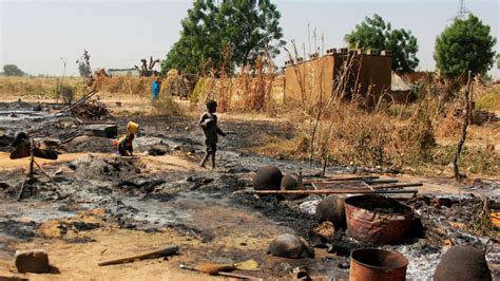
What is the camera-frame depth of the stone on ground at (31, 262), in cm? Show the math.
Opposite edges: (14, 261), (49, 261)
Actual size parallel to the image plane ≈ 30.1 cm
Size in pixels = 49 − 14 = 35 px
Focal length ≈ 490 px
Depth = focal length × actual size / size in pixels = 490 × 30.1 / 35 = 421.4 cm
